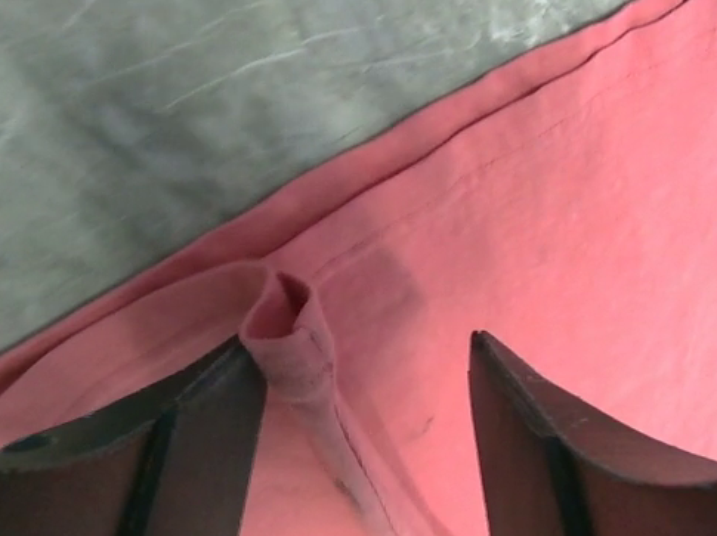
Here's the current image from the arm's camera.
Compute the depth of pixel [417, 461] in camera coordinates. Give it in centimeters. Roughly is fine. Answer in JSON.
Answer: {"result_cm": 23}
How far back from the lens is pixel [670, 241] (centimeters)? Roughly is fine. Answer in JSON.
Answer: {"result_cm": 23}
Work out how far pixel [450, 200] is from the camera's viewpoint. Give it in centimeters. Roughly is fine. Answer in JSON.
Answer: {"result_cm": 17}
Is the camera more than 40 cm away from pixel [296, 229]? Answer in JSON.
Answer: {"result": false}
